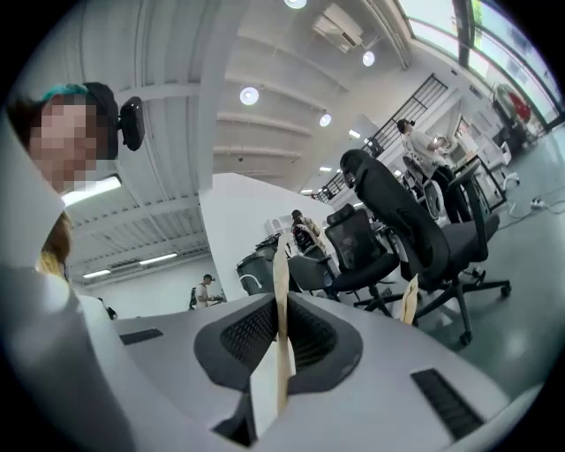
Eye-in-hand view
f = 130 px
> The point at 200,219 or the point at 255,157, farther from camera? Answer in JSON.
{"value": "point at 255,157"}
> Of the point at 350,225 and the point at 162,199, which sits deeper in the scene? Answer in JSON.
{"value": "point at 162,199"}
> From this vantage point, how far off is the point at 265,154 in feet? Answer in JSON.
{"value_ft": 18.0}
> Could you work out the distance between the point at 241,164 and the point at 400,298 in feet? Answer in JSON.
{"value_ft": 21.4}
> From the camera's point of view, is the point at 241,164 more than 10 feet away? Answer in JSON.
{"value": true}
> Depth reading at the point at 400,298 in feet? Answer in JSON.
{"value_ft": 2.5}
